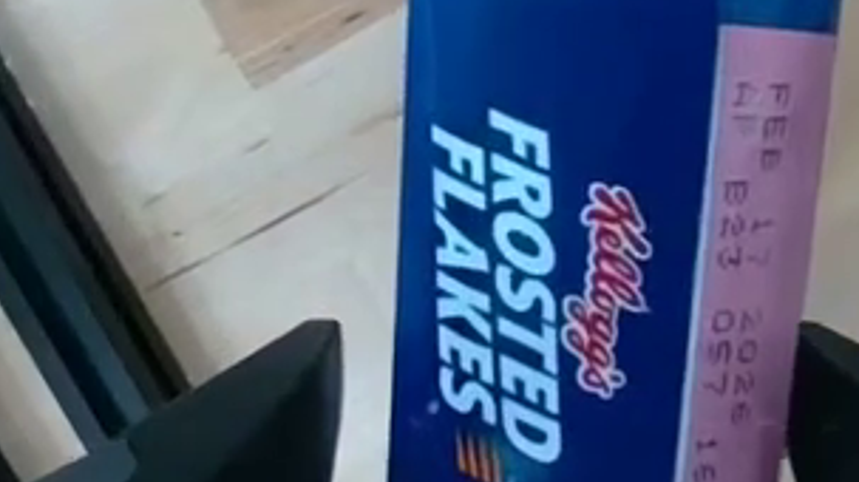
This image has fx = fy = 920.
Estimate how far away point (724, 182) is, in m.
0.081
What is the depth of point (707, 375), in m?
0.084
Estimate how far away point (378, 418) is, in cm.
22.1
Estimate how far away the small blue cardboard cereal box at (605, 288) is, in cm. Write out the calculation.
Actual size ≈ 3.8 cm
Edges: (399, 277), (804, 299)
Size in pixels = sqrt((804 - 399)^2 + (299 - 277)^2) = 406 px
Distance from the camera = focal length * actual size / size in pixels = 920 * 3.8 / 406 = 8.6 cm
